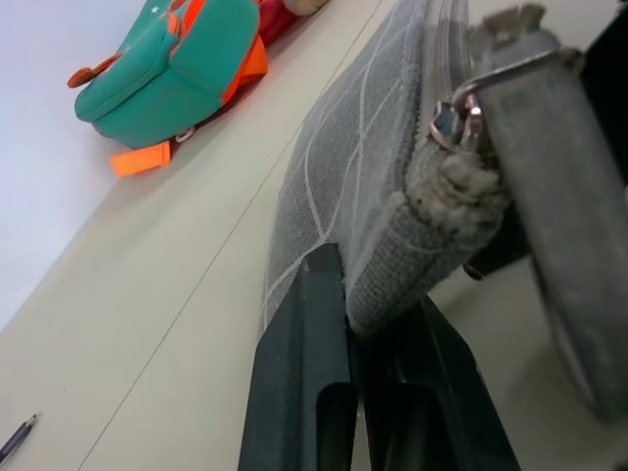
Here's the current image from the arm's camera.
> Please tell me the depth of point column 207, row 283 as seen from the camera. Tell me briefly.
Estimated at 26.1 cm.
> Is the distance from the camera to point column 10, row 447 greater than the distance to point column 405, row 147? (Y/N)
Y.
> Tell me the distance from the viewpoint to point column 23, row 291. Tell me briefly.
It's about 53.5 cm away.
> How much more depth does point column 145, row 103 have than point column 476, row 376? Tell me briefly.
36.4 cm, approximately.
